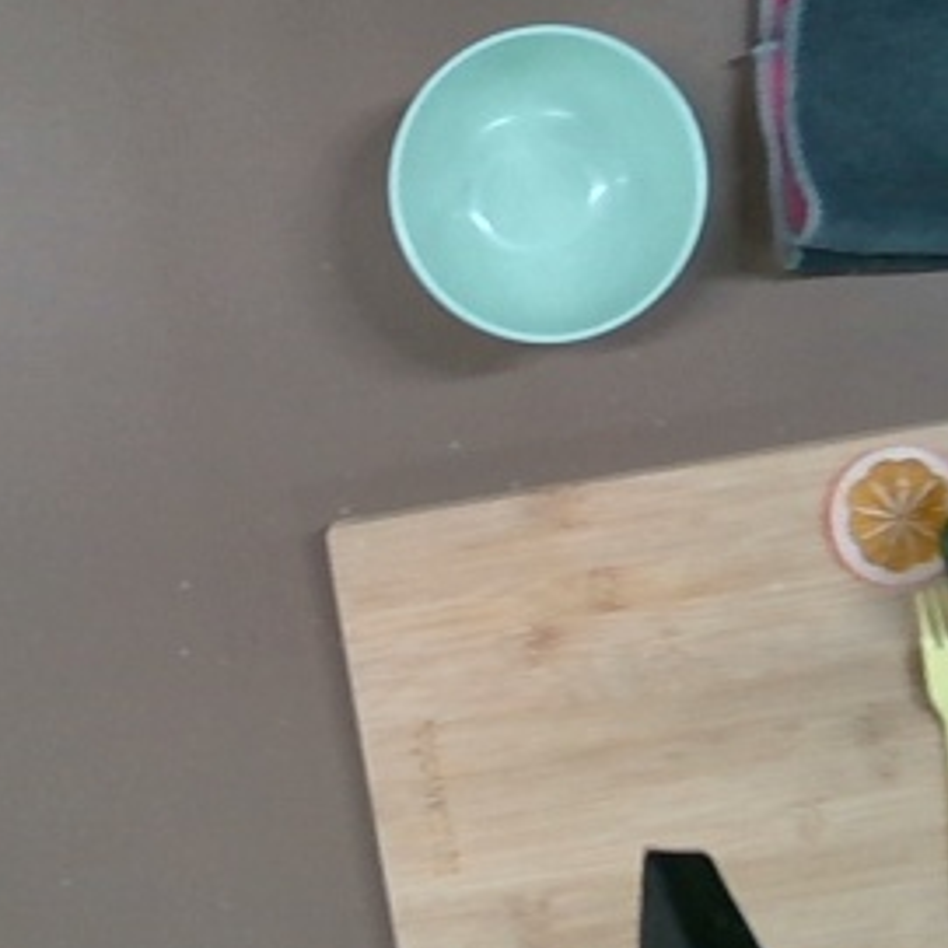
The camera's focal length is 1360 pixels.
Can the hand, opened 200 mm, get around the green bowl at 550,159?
Yes
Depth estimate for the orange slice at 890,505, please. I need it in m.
About 0.551 m
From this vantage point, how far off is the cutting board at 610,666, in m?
About 0.563 m
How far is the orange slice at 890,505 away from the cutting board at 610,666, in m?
About 0.132 m
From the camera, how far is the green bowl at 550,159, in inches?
About 21.8 in
